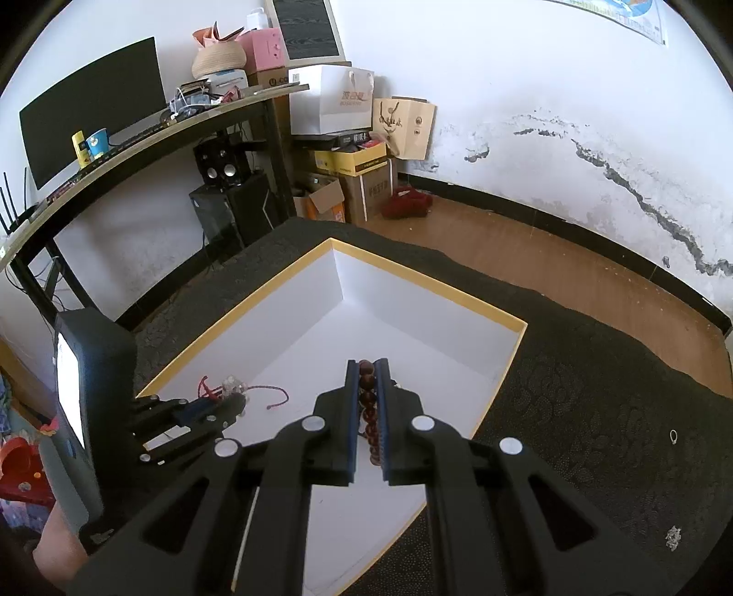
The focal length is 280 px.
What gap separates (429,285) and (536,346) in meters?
0.19

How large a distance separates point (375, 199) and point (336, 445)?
1.45m

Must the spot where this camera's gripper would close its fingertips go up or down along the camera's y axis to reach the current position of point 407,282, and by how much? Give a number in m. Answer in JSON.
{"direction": "up", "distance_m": 0.056}

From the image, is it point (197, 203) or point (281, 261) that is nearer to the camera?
point (281, 261)

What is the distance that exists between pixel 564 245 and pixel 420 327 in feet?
4.40

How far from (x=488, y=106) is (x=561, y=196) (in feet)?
1.93

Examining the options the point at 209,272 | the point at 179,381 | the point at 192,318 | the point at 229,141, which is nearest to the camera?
the point at 179,381

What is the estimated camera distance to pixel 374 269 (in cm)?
31.4

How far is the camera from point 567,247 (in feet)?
3.88

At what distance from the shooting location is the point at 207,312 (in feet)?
1.37

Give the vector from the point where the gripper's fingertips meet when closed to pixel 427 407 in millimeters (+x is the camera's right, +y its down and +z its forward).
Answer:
(62, 78, 153)

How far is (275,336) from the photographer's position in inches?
12.84

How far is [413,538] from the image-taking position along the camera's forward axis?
18.7 cm

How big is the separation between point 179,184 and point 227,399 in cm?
123.7

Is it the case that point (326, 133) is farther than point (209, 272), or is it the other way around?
point (209, 272)

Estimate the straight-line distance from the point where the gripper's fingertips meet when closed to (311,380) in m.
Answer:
0.21

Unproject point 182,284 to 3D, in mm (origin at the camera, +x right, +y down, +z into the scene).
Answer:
(-954, -81, 1212)

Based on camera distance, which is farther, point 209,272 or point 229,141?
point 209,272

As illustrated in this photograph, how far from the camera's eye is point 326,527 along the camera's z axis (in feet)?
0.66

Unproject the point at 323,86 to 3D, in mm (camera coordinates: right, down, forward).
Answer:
(-192, -919, 941)

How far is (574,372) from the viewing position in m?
0.28

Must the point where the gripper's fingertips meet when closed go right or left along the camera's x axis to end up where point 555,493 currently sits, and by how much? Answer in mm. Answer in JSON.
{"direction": "right", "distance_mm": 43}

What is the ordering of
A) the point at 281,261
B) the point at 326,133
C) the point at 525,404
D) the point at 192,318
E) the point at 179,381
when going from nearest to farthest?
the point at 179,381 → the point at 525,404 → the point at 192,318 → the point at 281,261 → the point at 326,133

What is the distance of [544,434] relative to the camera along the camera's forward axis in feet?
0.79

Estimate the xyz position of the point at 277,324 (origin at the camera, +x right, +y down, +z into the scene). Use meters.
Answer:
(-0.108, 0.028, 0.321)

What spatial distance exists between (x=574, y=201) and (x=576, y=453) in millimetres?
1368

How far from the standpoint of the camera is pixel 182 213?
1059 mm
